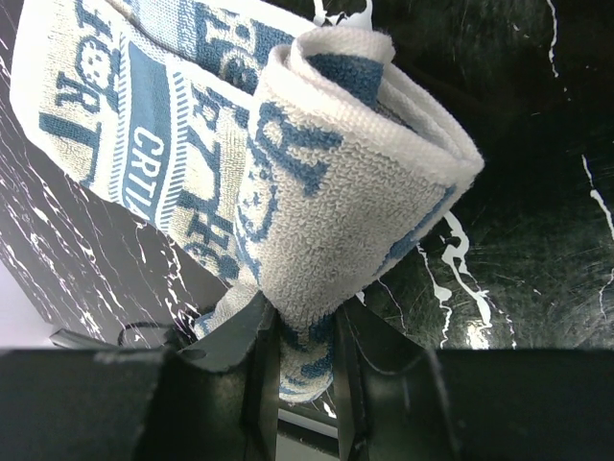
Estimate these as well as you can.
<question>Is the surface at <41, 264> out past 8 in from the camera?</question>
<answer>Yes</answer>
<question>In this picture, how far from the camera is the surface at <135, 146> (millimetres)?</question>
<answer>191 mm</answer>
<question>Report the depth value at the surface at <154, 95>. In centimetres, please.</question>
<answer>17.0 cm</answer>
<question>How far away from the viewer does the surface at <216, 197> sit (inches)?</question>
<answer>7.1 in</answer>
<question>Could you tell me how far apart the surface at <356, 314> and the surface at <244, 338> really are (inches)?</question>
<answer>1.2 in</answer>
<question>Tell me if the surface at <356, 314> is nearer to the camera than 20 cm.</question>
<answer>Yes</answer>
